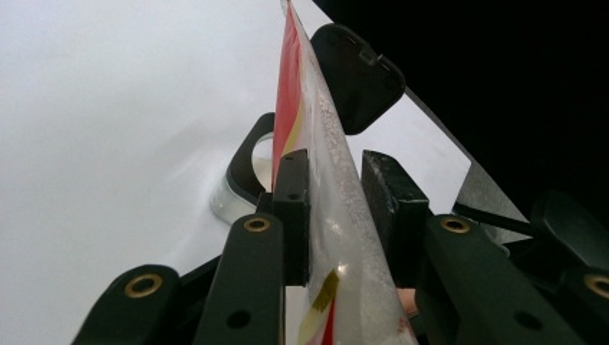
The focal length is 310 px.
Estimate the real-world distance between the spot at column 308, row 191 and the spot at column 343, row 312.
3 cm.
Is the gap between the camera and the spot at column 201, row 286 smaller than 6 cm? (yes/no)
No.
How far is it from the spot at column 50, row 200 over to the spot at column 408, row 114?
41 cm.
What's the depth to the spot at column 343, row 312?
7 cm.
